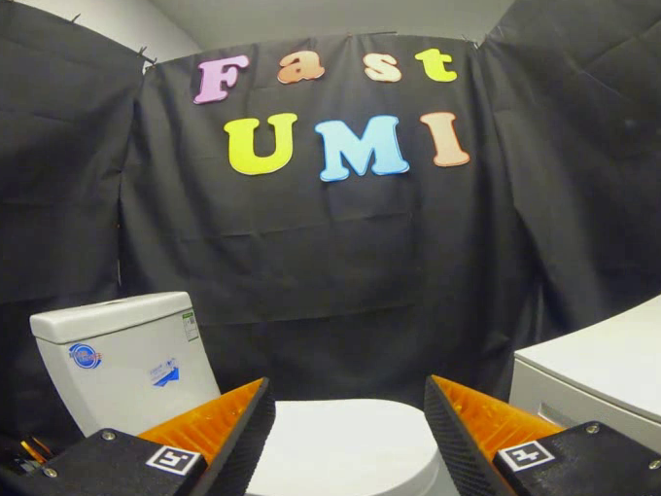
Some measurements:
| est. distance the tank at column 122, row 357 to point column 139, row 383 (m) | 0.06 |
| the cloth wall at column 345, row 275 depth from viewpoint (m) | 1.17 |
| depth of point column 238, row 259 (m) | 1.20 |
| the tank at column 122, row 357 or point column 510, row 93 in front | tank at column 122, row 357 |
